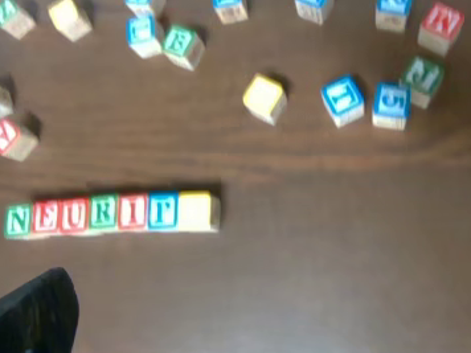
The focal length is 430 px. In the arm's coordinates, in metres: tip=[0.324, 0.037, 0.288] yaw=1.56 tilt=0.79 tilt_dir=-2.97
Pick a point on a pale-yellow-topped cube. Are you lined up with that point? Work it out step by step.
Pale-yellow-topped cube: at (265, 99)
Spot straight below the gripper: (344, 292)
Gap right in the image ≈ -0.066 m
Gap up in the image ≈ 0.171 m
Image right, in the arm's axes = (cos(yaw), sin(yaw)) = (cos(1.56), sin(1.56)) = (0.011, 1.000)
Image up, in the arm's axes = (-sin(yaw), cos(yaw)) = (-1.000, 0.011)
Move = gap right × image right + gap up × image up = -0.066 × (0.011, 1.000) + 0.171 × (-1.000, 0.011) = (-0.172, -0.064) m
New position = tip + move = (0.324, 0.037) + (-0.172, -0.064) = (0.152, -0.027) m
Distance to move = √((-0.172)² + (-0.064)²) = 0.184 m
Lined up (within 0.02 m)? 0.184 ≥ 0.02, so no
